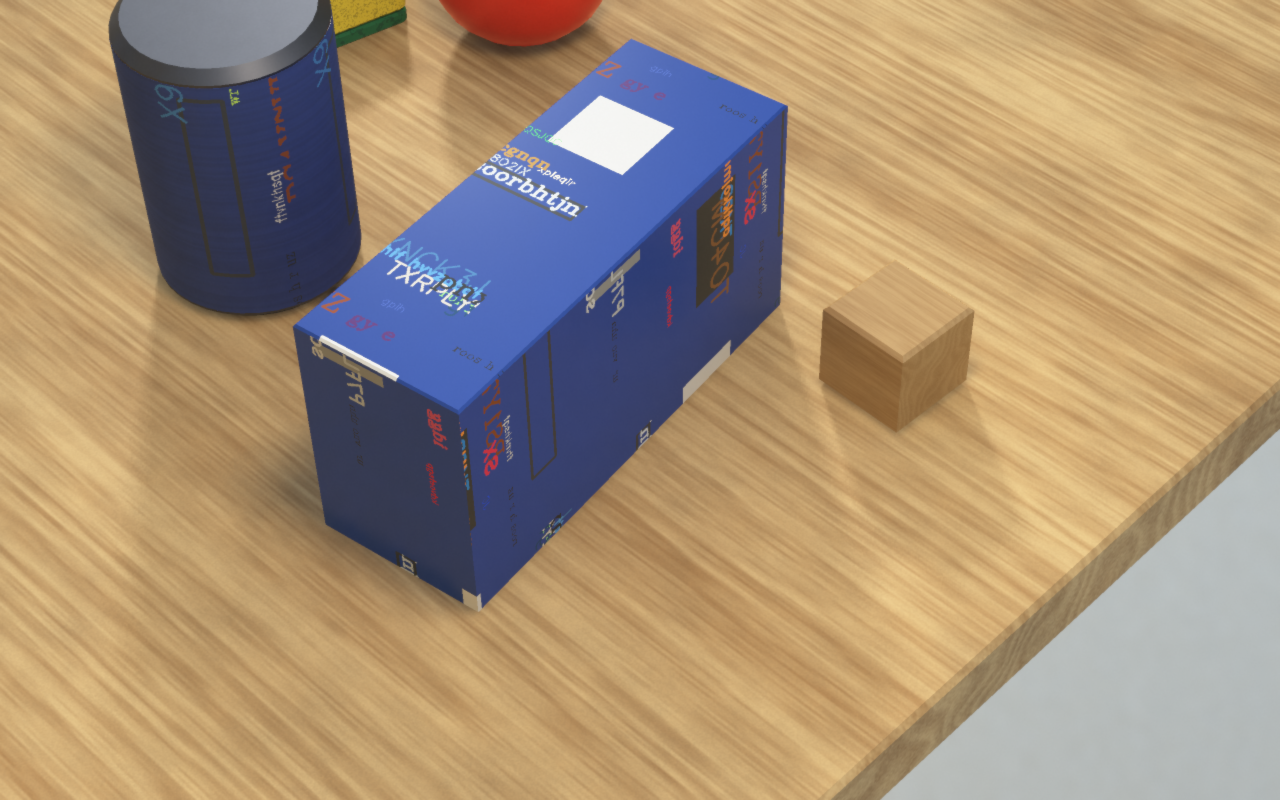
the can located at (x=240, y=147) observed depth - 78 centimetres
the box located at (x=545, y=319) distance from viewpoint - 70 centimetres
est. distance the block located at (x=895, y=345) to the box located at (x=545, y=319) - 13 centimetres
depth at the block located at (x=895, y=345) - 77 centimetres
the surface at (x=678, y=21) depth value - 95 centimetres
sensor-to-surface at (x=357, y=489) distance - 74 centimetres
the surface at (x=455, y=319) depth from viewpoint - 70 centimetres
